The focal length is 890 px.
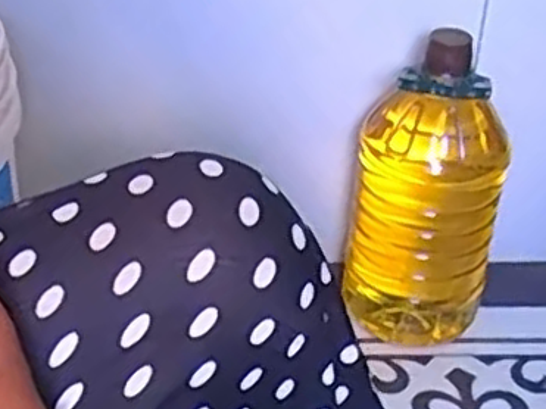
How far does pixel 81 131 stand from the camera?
961 millimetres

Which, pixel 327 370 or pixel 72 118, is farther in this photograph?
pixel 72 118

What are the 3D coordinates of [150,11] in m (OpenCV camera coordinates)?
(-0.132, -0.209, 0.948)

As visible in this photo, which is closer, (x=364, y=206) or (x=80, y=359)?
(x=80, y=359)

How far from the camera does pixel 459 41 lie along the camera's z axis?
86.7cm

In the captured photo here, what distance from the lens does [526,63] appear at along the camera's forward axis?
1.092 metres

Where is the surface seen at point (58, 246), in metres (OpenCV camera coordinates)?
(-0.106, 0.021, 0.435)

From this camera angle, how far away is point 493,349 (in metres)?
1.029

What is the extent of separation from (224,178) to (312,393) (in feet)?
0.455

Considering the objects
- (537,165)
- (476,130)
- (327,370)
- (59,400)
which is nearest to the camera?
(59,400)

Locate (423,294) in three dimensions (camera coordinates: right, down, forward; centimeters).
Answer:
(16.8, 10.1, 101.1)

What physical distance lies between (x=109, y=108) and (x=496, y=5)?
19.09 inches

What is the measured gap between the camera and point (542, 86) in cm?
108.6

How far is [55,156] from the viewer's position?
96.0 centimetres

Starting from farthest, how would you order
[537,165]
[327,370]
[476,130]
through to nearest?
[537,165] → [476,130] → [327,370]

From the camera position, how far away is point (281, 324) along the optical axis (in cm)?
46.5

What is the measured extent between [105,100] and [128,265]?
0.561m

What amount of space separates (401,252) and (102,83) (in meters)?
0.372

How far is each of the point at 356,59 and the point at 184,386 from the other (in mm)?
576

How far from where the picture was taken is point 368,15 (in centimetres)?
94.3

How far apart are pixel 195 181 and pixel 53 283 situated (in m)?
0.088

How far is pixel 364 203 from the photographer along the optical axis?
0.977 m

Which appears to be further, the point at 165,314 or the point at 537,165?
the point at 537,165
